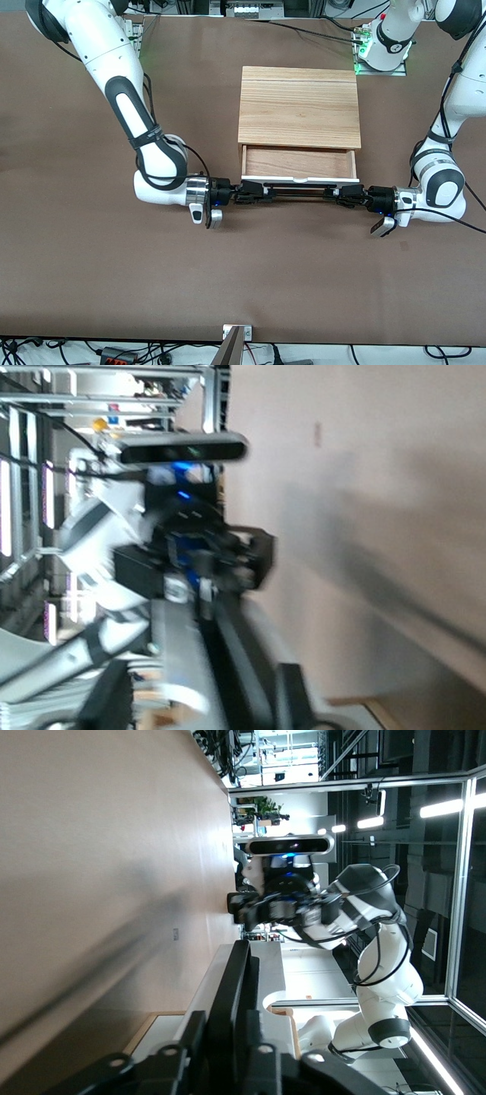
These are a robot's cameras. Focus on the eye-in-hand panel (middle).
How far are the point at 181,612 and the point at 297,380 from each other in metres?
0.435

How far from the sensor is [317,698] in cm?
28.4

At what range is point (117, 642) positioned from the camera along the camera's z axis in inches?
20.97

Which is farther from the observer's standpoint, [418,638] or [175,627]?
[418,638]

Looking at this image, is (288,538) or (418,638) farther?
(288,538)

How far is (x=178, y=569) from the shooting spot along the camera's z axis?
33.0 centimetres

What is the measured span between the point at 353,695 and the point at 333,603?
9.6 centimetres

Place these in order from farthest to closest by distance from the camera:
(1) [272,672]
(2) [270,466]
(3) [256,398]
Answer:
(3) [256,398] > (2) [270,466] > (1) [272,672]

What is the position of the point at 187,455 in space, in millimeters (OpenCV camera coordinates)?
(-41, -68, 351)

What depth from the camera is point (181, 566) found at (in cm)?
32.8

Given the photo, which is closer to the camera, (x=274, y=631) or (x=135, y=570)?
(x=274, y=631)

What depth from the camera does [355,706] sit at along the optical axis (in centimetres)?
45.2

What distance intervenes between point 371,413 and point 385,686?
0.772ft

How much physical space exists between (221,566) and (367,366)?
24.8 cm

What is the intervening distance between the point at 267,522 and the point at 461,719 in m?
0.519

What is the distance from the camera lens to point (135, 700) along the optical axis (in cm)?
39.0

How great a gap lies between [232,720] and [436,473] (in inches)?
8.83

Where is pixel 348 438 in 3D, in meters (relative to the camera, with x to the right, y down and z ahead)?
(0.105, -0.109, 0.481)

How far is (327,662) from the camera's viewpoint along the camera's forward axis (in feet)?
1.791

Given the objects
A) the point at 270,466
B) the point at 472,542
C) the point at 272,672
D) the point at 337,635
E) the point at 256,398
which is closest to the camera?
the point at 272,672

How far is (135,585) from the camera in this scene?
351mm

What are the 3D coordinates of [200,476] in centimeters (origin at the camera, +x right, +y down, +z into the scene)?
(-3.2, -5.5, 37.2)

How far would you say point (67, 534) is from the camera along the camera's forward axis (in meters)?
0.446
